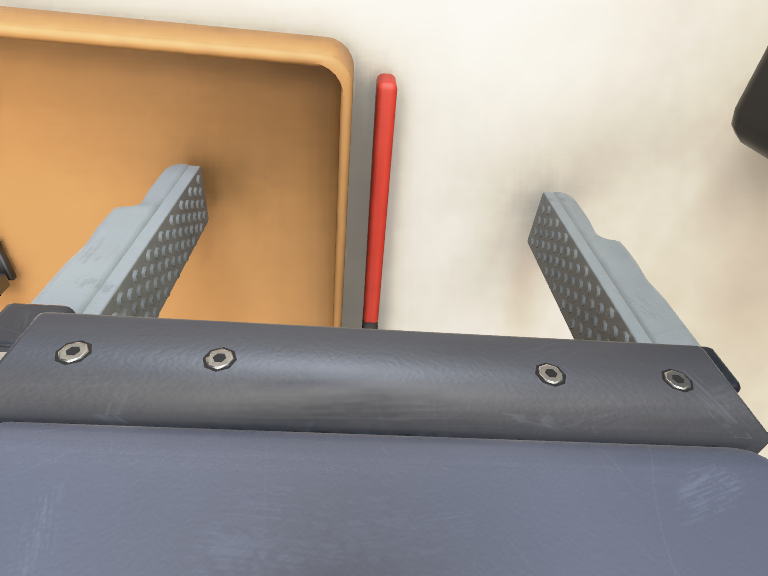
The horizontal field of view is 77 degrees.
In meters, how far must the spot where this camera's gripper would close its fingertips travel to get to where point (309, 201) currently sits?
0.025

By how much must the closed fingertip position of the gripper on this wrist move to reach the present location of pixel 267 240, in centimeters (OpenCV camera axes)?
(-4.0, 1.0, 1.8)

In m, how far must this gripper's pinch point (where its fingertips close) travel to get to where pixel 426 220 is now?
0.027

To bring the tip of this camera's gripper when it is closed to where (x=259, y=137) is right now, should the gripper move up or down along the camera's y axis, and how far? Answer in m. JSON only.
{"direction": "up", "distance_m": 0.021}

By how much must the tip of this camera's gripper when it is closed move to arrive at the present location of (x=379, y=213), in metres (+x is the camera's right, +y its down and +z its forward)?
(0.002, 0.003, 0.001)

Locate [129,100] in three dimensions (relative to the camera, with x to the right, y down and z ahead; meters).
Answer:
(-0.078, -0.058, 0.147)

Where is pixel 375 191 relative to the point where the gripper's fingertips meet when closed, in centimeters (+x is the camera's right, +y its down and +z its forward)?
(0.1, -0.4, -0.4)

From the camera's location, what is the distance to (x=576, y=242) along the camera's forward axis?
13.4 cm

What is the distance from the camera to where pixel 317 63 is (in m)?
0.122

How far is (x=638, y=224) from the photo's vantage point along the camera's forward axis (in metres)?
0.184

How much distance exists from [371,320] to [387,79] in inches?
3.51

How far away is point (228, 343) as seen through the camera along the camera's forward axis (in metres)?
0.074

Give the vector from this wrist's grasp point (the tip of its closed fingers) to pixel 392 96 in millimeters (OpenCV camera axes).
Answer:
(6, -28, -22)

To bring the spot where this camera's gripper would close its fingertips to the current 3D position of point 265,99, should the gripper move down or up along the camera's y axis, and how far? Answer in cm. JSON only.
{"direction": "up", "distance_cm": 3.0}

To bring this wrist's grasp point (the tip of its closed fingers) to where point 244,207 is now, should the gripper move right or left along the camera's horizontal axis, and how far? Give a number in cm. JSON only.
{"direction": "left", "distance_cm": 4.6}

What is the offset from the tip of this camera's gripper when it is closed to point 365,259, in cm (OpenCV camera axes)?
(-0.4, 1.6, 2.9)

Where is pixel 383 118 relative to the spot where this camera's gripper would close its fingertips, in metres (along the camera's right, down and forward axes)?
(0.003, -0.023, -0.018)

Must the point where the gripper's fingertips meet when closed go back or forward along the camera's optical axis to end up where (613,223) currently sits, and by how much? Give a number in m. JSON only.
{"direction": "forward", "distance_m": 0.022}
